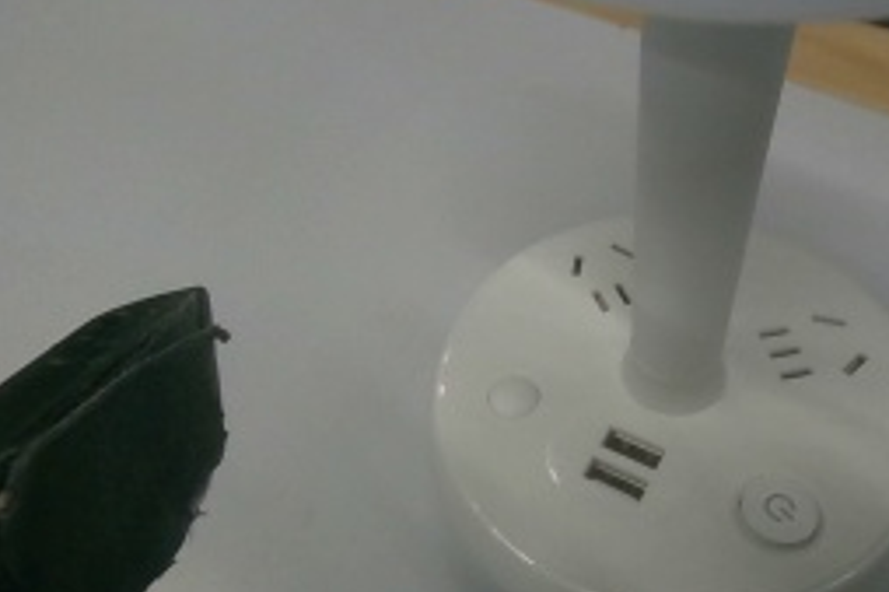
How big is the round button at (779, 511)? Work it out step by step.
Physical span ≈ 1.6 cm
Edges: (740, 511), (820, 511)
Span in the image = 820 - 740 = 80 px
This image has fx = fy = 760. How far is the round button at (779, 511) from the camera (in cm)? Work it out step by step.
Depth = focal length × physical span / span in the image = 760 × 1.6 / 80 = 15.2 cm
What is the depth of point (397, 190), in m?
0.283
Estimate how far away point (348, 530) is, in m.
0.193
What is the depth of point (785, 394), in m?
0.175
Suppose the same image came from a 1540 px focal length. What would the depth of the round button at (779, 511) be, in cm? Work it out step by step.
Depth = focal length × physical span / span in the image = 1540 × 1.6 / 80 = 30.8 cm
